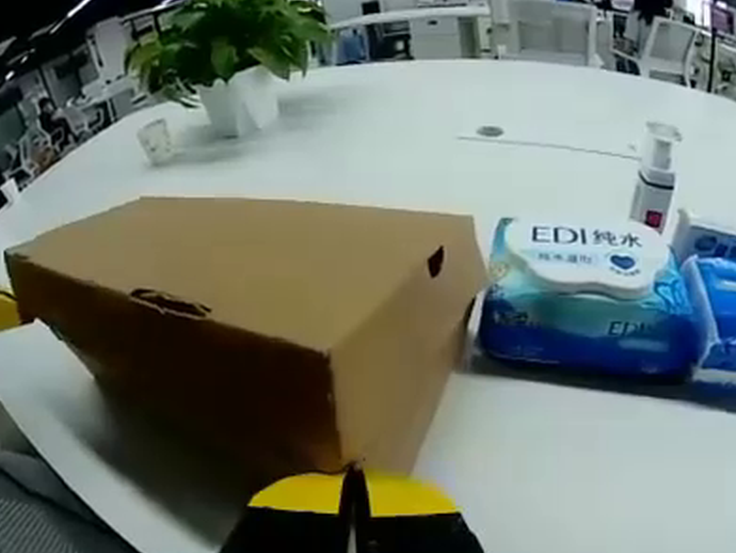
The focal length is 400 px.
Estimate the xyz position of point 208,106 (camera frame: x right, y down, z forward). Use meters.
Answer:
(-0.308, -0.334, 0.678)

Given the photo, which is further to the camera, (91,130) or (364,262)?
(91,130)

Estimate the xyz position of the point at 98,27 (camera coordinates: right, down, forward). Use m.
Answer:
(-4.084, -3.899, 4.159)

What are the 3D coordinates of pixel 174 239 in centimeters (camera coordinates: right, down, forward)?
(-9.8, -1.9, 18.4)

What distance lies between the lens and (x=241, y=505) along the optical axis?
0.194 m

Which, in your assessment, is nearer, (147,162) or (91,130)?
(147,162)

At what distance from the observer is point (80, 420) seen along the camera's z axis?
252 mm

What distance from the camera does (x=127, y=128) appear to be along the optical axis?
1.197 meters

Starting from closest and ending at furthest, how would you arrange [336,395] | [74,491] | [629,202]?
[336,395], [74,491], [629,202]

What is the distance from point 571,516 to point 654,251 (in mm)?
161

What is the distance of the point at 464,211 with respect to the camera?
14.97 inches

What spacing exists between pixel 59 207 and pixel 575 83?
1.180 m

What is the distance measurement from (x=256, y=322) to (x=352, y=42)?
4529mm

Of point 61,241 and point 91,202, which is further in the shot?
point 91,202

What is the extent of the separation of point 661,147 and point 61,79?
677.1cm

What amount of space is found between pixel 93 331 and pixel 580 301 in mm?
255

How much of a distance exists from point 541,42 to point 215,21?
5.953 ft

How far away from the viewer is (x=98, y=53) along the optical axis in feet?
14.256

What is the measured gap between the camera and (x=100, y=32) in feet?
13.842

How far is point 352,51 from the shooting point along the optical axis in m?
3.869

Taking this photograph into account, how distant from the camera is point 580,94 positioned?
64.5 centimetres

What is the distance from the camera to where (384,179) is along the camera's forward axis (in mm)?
458

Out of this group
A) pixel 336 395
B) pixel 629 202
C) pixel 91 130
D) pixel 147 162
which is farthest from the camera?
pixel 91 130
